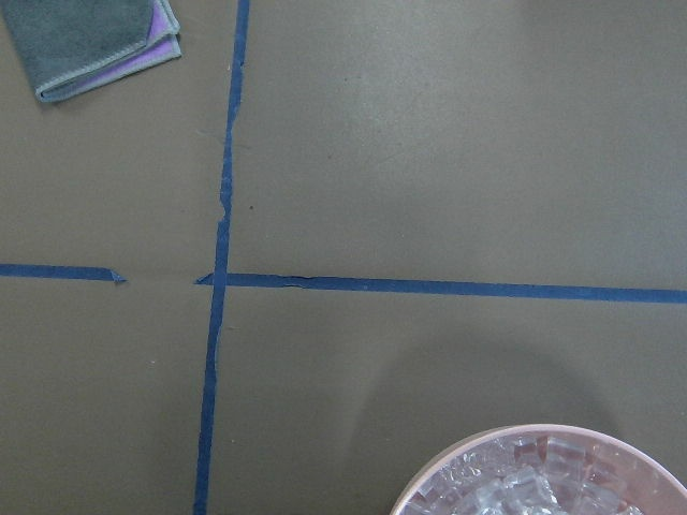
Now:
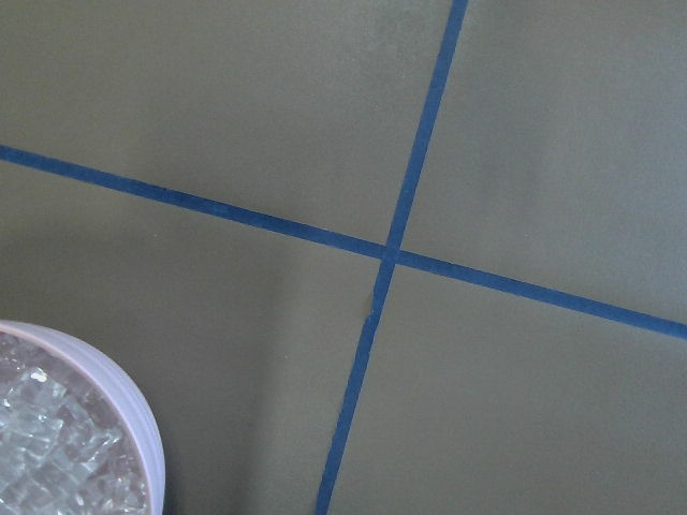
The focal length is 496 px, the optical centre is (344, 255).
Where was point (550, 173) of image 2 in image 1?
out of view
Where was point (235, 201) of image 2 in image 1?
[599, 282]
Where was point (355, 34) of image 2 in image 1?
[657, 124]
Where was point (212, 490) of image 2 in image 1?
out of view
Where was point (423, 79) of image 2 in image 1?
out of view
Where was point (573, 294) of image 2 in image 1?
out of view
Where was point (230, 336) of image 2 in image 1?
[629, 405]
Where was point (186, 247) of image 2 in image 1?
[567, 332]
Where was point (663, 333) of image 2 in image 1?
out of view
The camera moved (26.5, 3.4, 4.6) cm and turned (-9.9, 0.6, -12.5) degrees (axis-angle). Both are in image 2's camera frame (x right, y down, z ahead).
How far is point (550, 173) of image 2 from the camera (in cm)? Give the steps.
Same point in image 1: out of view, so can't triangulate
Estimated depth: about 34.1 cm
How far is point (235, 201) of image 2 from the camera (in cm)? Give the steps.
Same point in image 1: (599, 282)
Lens distortion: small
With the camera's turn undone = (599, 282) rotated by (9.9, -0.6, 12.5) degrees = (589, 251)
Shift in x = 589 - 235 = 354 px
Pixels from centre = 589 - 344 = 245 px
Depth = (focal length * move right - pixels from centre * move ahead) / shift = (496 * 26.5 - 245 * 4.6) / 354 = (13144 - 1127) / 354 = 12017 / 354 = 33.9 cm
